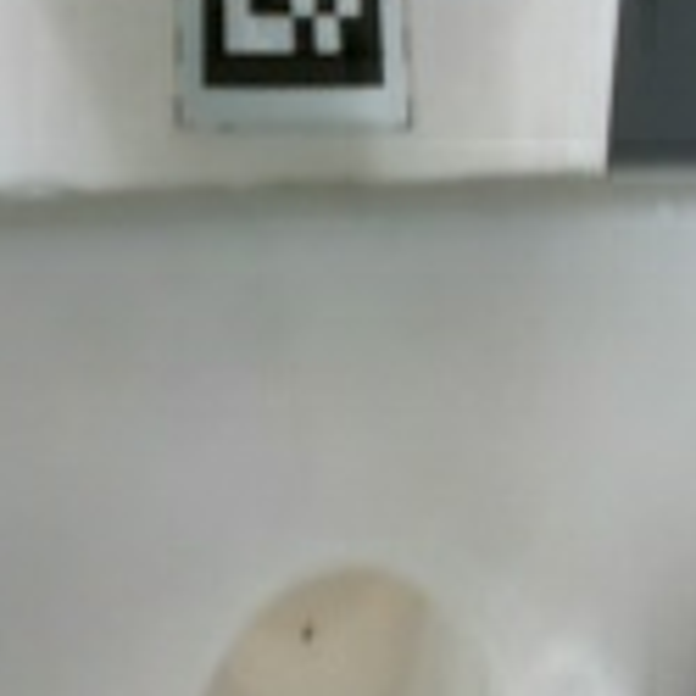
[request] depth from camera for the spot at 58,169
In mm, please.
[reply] About 101 mm
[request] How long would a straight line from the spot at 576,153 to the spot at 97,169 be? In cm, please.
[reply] About 5.9 cm
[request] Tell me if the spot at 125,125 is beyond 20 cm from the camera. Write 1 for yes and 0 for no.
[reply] 0
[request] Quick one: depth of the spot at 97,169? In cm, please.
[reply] About 10.1 cm
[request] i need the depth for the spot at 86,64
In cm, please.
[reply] About 10.0 cm
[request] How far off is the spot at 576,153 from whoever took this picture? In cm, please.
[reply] About 11.2 cm
